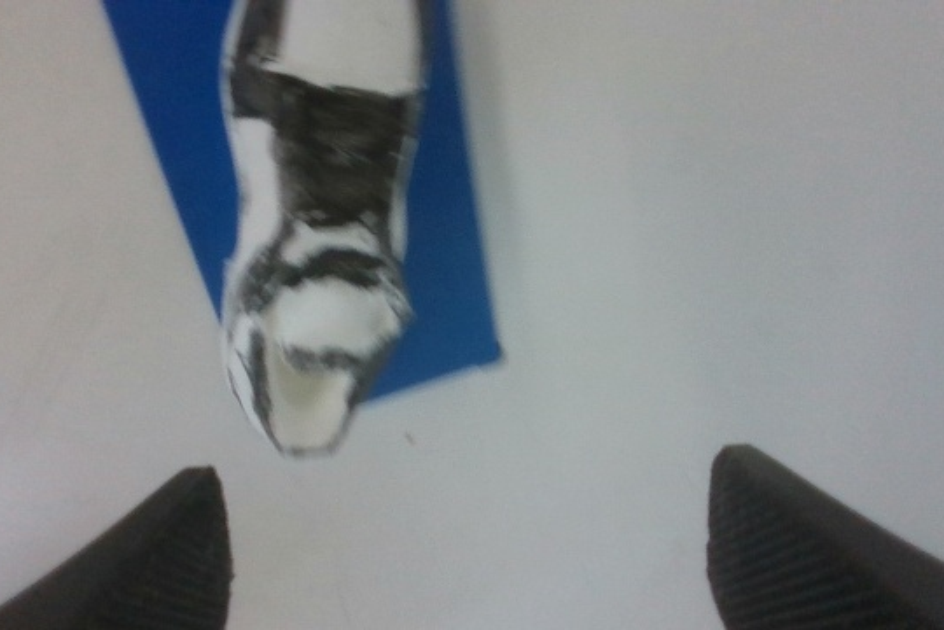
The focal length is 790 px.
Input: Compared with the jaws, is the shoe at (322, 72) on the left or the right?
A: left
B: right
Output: A
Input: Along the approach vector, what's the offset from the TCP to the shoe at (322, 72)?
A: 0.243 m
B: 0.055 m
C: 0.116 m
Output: C
